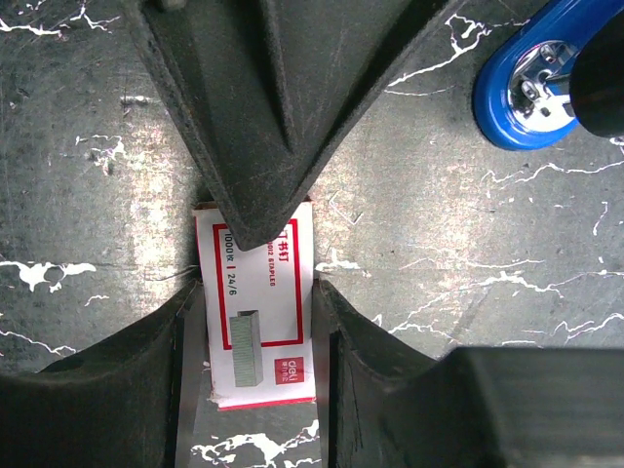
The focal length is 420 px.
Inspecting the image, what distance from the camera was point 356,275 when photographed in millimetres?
158

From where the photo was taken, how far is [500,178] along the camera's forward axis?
158 mm

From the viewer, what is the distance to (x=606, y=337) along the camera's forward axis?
0.589ft

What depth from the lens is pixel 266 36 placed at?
8.2 cm

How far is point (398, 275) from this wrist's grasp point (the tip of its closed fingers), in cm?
5.2

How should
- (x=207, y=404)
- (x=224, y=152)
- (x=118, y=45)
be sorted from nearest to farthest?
1. (x=224, y=152)
2. (x=118, y=45)
3. (x=207, y=404)

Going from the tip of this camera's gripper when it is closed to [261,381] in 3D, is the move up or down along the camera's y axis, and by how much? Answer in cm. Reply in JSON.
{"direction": "down", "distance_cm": 3.2}

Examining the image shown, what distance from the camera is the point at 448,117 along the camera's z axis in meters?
0.151

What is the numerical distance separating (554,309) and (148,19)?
0.573 ft

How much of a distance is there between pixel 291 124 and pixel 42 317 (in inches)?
4.65

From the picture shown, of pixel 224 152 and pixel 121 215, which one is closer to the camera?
pixel 224 152

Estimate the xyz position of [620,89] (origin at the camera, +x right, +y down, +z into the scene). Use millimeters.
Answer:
(71, -34, 103)

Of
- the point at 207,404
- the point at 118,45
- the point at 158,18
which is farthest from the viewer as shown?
the point at 207,404

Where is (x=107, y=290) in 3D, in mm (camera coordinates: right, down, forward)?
(-74, 20, 146)

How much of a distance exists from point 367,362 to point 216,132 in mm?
57

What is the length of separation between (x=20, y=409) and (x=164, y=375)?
0.043 meters

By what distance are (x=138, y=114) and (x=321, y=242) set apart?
0.076 m

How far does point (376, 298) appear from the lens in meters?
0.162

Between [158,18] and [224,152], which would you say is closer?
[158,18]

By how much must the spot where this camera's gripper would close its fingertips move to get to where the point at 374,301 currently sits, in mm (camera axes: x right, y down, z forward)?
(42, 7, 14)

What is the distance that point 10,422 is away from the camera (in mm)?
39

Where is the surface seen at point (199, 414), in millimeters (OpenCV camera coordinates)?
(-44, 71, 162)

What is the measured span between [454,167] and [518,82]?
0.107 feet

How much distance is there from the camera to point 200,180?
14.3cm

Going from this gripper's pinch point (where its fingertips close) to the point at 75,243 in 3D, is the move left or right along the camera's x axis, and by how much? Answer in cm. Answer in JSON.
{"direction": "left", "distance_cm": 6.4}

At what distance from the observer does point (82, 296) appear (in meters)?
0.146

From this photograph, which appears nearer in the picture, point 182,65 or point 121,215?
point 182,65
